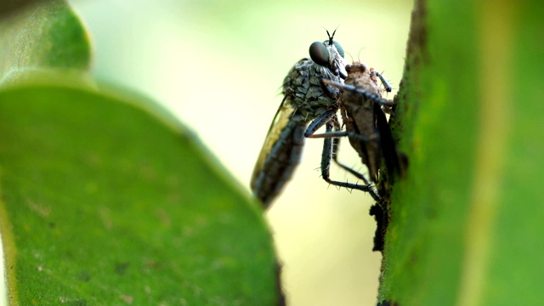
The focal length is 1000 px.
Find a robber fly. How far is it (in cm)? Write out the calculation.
Pixel: (298, 119)
Edge pixels: (266, 206), (334, 32)
Size in the image = √((334 − 266)² + (206 − 32)²) = 187 px
Real size ≈ 1.8 cm
Distance = focal length × real size ÷ size in the image = 1000 × 1.8 ÷ 187 = 9.6 cm
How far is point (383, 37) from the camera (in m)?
0.09
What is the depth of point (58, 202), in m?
0.05
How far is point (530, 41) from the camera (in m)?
0.04
